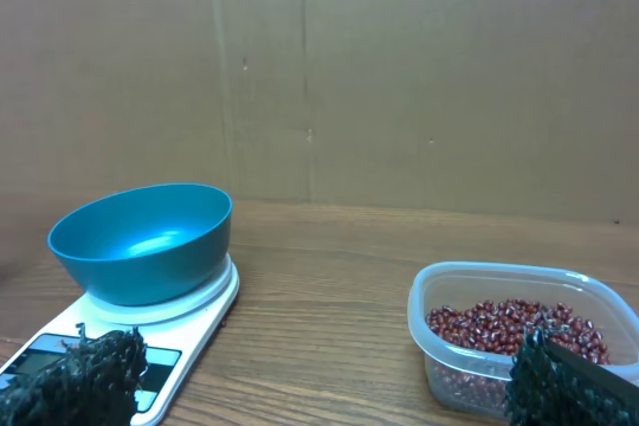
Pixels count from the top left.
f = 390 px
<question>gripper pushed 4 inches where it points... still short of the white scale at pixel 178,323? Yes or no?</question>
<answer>Yes.</answer>
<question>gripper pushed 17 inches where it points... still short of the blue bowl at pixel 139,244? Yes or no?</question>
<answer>No.</answer>
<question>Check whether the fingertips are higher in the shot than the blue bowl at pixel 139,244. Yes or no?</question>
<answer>No.</answer>
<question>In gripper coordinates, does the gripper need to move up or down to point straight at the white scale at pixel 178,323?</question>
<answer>Down.</answer>
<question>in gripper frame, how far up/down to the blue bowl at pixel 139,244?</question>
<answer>5.8 inches down.</answer>
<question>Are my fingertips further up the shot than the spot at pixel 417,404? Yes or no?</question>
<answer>Yes.</answer>
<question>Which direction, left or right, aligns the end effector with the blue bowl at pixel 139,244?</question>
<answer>Left.</answer>
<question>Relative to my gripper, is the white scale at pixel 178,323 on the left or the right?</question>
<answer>Left.</answer>
